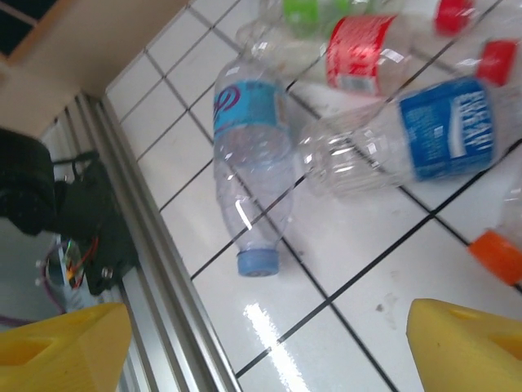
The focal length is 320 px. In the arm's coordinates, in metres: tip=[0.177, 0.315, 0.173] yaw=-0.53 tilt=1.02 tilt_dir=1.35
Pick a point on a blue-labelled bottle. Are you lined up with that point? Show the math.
Blue-labelled bottle: at (400, 143)
Where the gripper would land, going straight down: (374, 344)
Error right in the picture ≈ 0.047 m
Error up in the picture ≈ 0.113 m
Picture right, in the arm's axes = (cos(yaw), sin(yaw)) = (cos(-0.53), sin(-0.53)) = (0.863, -0.506)
Picture up, in the arm's axes = (-sin(yaw), cos(yaw)) = (0.506, 0.863)
Move = error right × picture right + error up × picture up = 0.047 × (0.863, -0.506) + 0.113 × (0.506, 0.863) = (0.098, 0.074) m
Target = tip + move = (0.177, 0.315) + (0.098, 0.074) = (0.275, 0.389) m
Length of the move = √(0.098² + 0.074²) = 0.123 m
Lined up (within 0.02 m)? 0.123 ≥ 0.02, so no
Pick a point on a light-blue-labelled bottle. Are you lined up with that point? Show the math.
Light-blue-labelled bottle: at (249, 147)
Where the gripper would land, going straight down: (374, 344)
Error right in the picture ≈ -0.060 m
Error up in the picture ≈ 0.143 m
Picture right, in the arm's axes = (cos(yaw), sin(yaw)) = (cos(-0.53), sin(-0.53)) = (0.863, -0.506)
Picture up, in the arm's axes = (-sin(yaw), cos(yaw)) = (0.506, 0.863)
Move = error right × picture right + error up × picture up = -0.060 × (0.863, -0.506) + 0.143 × (0.506, 0.863) = (0.021, 0.154) m
Target = tip + move = (0.177, 0.315) + (0.021, 0.154) = (0.198, 0.469) m
Length of the move = √(0.021² + 0.154²) = 0.155 m
Lined up (within 0.02 m)? 0.155 ≥ 0.02, so no
